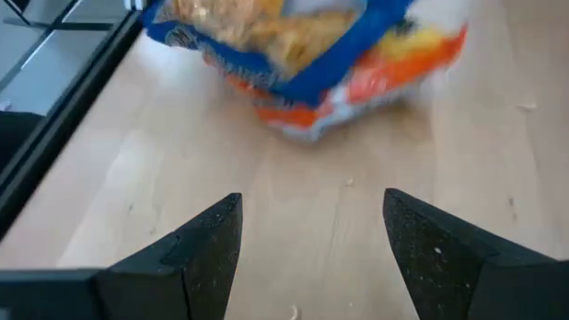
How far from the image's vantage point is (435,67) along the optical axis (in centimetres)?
15.5

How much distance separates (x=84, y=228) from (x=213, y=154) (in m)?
0.08

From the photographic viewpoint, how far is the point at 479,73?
0.17 meters

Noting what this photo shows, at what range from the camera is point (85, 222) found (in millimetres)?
161

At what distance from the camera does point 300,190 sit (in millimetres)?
152

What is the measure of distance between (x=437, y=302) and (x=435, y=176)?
8.3 cm

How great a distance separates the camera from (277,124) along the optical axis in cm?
16.8

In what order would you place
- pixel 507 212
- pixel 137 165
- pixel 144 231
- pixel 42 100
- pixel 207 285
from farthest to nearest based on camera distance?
1. pixel 42 100
2. pixel 137 165
3. pixel 144 231
4. pixel 507 212
5. pixel 207 285

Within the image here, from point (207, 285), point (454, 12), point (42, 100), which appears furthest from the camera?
point (42, 100)

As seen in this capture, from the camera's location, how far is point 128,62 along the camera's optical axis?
0.737 feet

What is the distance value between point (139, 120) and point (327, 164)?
0.12 m

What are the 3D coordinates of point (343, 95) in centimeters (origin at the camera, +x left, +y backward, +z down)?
(-3.0, -15.3, -3.3)

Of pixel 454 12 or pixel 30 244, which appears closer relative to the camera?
pixel 30 244

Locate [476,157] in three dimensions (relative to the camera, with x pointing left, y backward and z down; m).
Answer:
(-0.094, -0.147, -0.001)

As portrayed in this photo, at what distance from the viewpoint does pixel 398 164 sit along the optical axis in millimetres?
152

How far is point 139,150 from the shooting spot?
18.1cm

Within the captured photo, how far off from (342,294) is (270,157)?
0.08 metres

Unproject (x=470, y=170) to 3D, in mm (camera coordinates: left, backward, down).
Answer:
(-89, -145, 5)

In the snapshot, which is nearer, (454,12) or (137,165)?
(137,165)

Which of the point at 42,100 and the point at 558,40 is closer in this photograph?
the point at 558,40

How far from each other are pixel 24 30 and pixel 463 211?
7.826 ft

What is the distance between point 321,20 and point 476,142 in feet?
0.32

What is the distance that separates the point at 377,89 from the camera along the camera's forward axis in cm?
15.1
